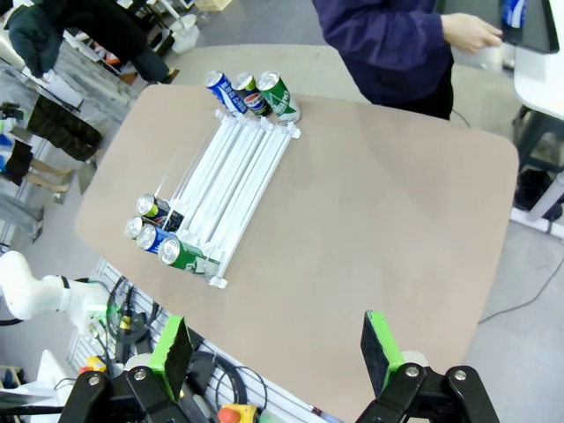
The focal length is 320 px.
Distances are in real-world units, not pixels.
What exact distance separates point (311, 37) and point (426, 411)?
7.916 feet

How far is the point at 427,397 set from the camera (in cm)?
9.8

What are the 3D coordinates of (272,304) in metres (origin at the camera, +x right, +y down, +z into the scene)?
(-0.019, 0.159, 0.594)

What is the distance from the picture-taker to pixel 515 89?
0.53 meters

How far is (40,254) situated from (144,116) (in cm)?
285.8

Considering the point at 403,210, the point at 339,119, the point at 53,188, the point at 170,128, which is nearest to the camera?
the point at 403,210

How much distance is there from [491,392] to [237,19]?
10.675ft

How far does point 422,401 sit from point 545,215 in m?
1.54

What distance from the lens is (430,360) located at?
45.2cm

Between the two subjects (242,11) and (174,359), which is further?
(242,11)

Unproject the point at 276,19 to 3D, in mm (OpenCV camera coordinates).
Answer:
(-54, -1663, 2298)

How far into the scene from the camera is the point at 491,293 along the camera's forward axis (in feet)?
3.83

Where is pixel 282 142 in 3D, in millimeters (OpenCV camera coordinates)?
(-1, -173, 695)

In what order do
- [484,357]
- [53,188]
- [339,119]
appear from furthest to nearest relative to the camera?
[53,188] > [484,357] > [339,119]

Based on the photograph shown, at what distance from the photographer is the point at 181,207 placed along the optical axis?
0.75 meters

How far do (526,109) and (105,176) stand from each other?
191.0 centimetres

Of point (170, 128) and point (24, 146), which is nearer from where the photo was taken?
point (170, 128)

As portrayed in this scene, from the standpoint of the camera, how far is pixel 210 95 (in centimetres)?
86.8

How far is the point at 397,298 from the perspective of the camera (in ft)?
1.67

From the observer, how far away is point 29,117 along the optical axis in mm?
1815

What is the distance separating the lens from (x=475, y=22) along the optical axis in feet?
1.43

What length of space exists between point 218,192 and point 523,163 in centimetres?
138.6

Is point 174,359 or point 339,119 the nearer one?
point 174,359
